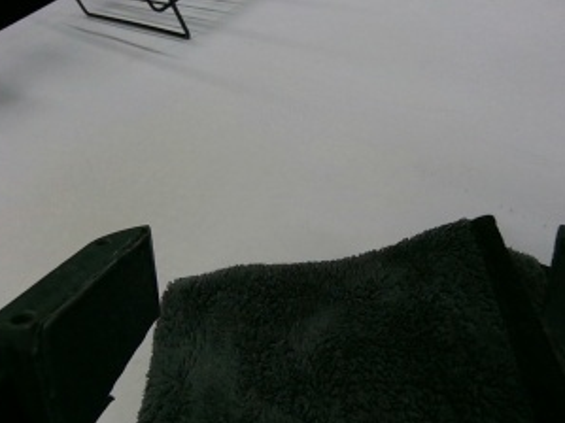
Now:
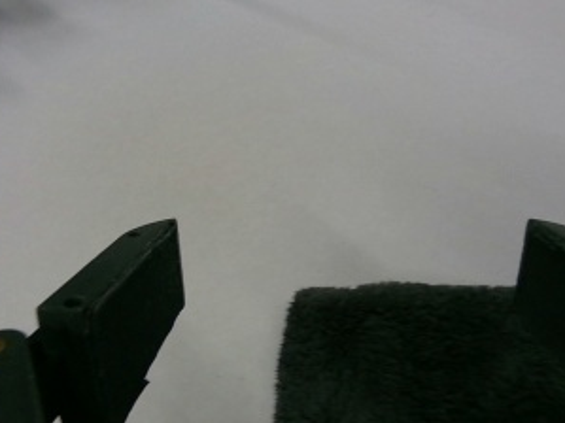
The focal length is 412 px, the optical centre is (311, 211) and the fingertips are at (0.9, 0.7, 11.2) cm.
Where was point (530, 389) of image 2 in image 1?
[334, 333]
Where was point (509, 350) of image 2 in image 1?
[324, 306]
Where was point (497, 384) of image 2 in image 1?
[311, 332]
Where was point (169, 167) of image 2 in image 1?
[99, 205]
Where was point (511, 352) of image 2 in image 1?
[326, 308]
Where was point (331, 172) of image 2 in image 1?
[226, 193]
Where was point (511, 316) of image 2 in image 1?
[327, 281]
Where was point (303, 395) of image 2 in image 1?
[166, 358]
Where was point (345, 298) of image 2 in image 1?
[199, 281]
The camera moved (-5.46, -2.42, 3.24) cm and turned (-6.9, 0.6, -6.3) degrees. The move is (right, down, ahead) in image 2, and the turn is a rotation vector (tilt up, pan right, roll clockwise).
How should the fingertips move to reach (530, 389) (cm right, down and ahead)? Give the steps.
Same point in image 1: (334, 333)
Lens distortion: small
Corrected for the turn = (334, 333) rotated by (6.9, -0.6, 6.3) degrees = (319, 282)
Parallax in x = 319 − 530 = -211 px
Pixels from centre = 319 − 311 = 8 px
Depth = (focal length × move right − pixels from centre × move ahead) ÷ parallax = (412 × (-5.46) − 8 × 3.24) ÷ (-211) = (-2249.52 − 25.92) ÷ (-211) = -2275.44 ÷ (-211) = 10.8 cm
Right of the camera = (x − centre x) × depth ÷ focal length = (530 − 311) × 10.8 ÷ 412 = 5.7 cm
Down from the camera = (y − centre y) × depth ÷ focal length = (389 − 211) × 10.8 ÷ 412 = 4.7 cm
From the fingertips = (right, down, depth) − fingertips = (5.7, 4.7, 10.8) − (0.9, 0.7, 11.2) = (4.8, 4.0, -0.4) cm
If I closed now, would that point be between the fingertips? no
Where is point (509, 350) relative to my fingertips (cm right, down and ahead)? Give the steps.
Same point in image 1: (324, 306)
Lens distortion: small
Corrected for the turn = (324, 306) rotated by (6.9, -0.6, 6.3) degrees = (312, 256)
Parallax in x = 312 − 509 = -197 px
Pixels from centre = 312 − 311 = 1 px
Depth = (focal length × move right − pixels from centre × move ahead) ÷ parallax = (412 × (-5.46) − 1 × 3.24) ÷ (-197) = (-2249.52 − 3.24) ÷ (-197) = -2252.76 ÷ (-197) = 11.4 cm
Right of the camera = (x − centre x) × depth ÷ focal length = (509 − 311) × 11.4 ÷ 412 = 5.5 cm
Down from the camera = (y − centre y) × depth ÷ focal length = (350 − 211) × 11.4 ÷ 412 = 3.8 cm
From the fingertips = (right, down, depth) − fingertips = (5.5, 3.8, 11.4) − (0.9, 0.7, 11.2) = (4.6, 3.1, 0.2) cm
If I closed now, would that point be between the fingertips? no
